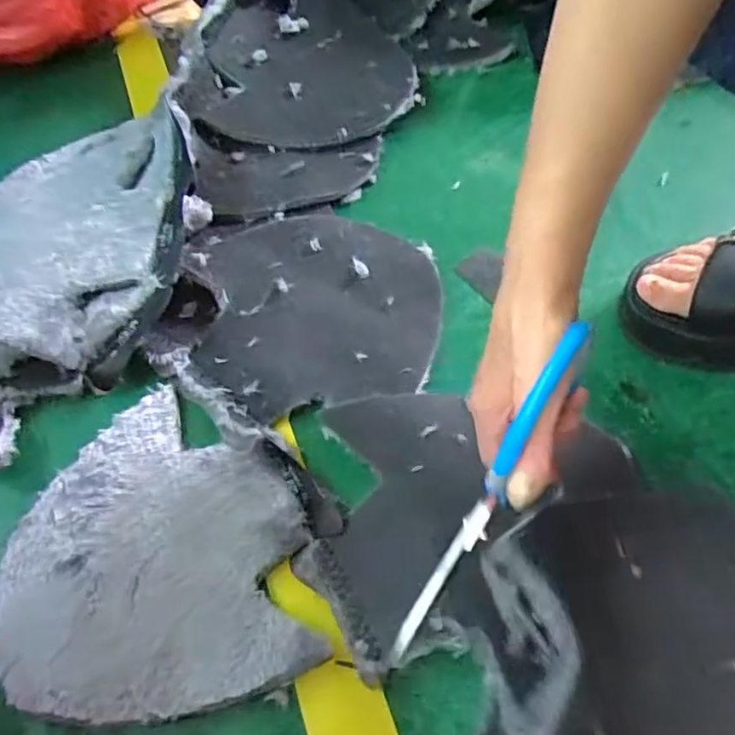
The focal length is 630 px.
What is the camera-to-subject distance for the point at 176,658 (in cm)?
37.4

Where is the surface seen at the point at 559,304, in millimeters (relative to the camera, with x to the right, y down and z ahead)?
(92, -30, 308)

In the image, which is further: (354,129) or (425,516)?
(354,129)

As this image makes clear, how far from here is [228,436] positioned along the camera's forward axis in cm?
44.8

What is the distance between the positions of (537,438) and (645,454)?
0.180m

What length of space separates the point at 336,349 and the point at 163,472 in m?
0.154

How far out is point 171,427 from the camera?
456 millimetres

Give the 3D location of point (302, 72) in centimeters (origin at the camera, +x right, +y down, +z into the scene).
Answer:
(-6.6, -30.0, 64.3)

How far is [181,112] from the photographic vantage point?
0.544 metres

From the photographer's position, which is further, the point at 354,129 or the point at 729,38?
the point at 354,129

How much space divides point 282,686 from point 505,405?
0.207 m

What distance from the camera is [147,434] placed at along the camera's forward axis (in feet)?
1.483

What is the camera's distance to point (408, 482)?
420 mm

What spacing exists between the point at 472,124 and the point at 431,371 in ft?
0.990

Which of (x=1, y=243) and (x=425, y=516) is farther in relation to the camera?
(x=1, y=243)

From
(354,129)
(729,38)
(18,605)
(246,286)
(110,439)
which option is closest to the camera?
(729,38)

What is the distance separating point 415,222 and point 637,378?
0.741 feet

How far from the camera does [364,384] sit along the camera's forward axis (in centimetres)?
47.0

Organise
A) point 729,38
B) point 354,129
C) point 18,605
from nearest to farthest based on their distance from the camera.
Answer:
point 729,38, point 18,605, point 354,129

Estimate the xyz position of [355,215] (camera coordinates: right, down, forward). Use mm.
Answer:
(-11, -134, 559)

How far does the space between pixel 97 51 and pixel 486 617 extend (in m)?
0.722

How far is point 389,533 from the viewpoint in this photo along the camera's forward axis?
1.327 ft

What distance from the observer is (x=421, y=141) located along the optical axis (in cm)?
62.3
